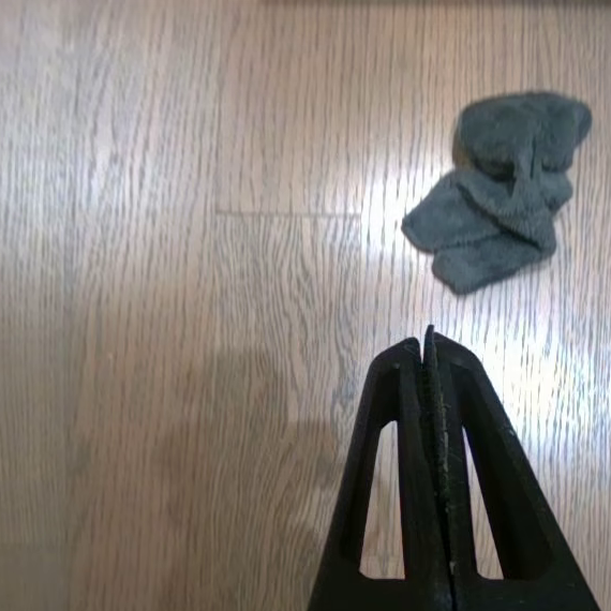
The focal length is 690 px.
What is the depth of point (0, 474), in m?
0.60
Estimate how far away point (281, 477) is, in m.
0.59
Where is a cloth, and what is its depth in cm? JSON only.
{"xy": [500, 187], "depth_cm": 55.5}
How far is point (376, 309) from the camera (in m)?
0.59
